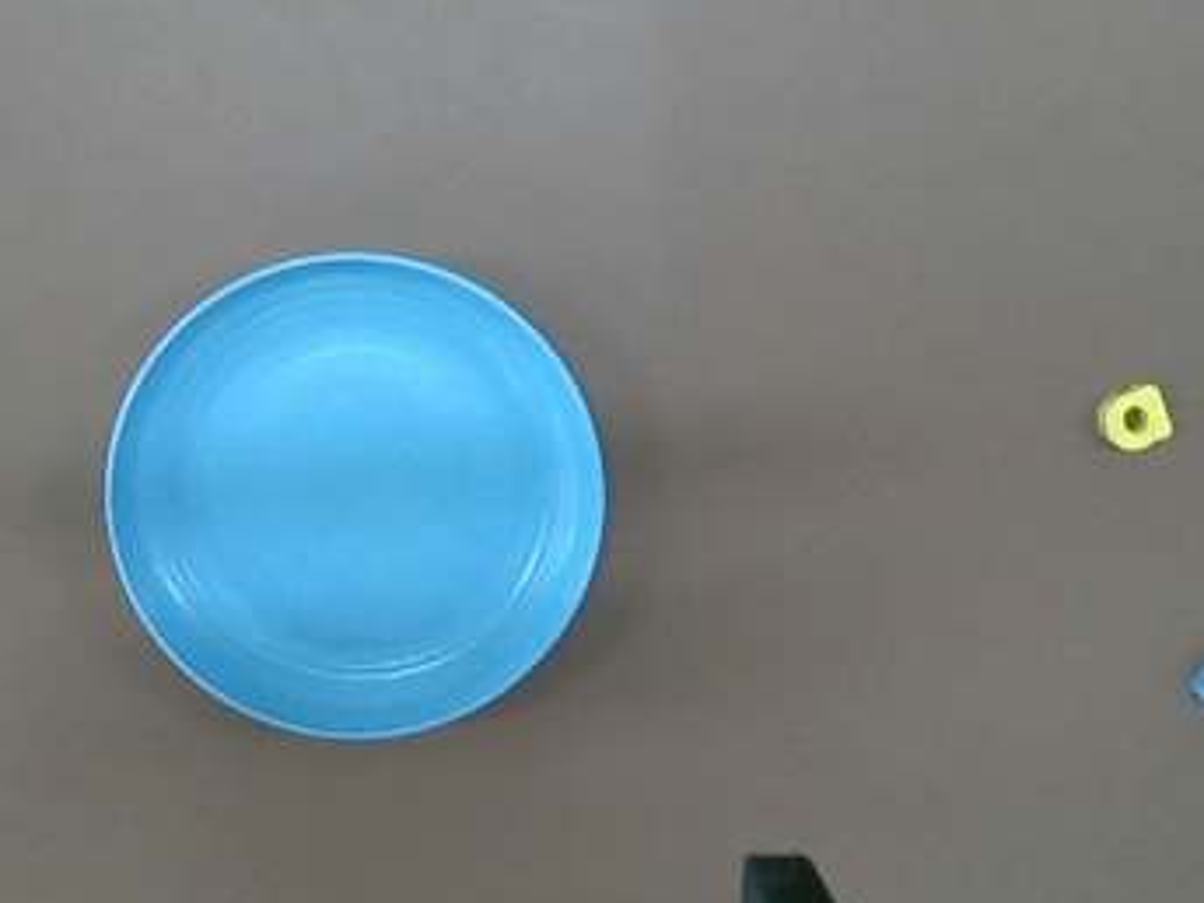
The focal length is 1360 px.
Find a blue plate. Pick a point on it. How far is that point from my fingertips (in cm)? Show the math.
Where the fingertips would meet: at (345, 885), depth ≈ 16.4 cm
Blue plate: at (355, 453), depth ≈ 55.1 cm
Ahead = object depth - fingertip depth = 55.1 - 16.4 = 38.7 cm
Right of the fingertips ≈ -2.0 cm
Down from the fingertips ≈ -3.0 cm
Distance = sqrt(ahead^2 + right^2 + down^2) = sqrt(38.7^2 + (-2.0)^2 + (-3.0)^2) = 38.9 cm
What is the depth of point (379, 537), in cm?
55.5
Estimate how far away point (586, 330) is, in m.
0.55
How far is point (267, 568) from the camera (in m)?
0.56
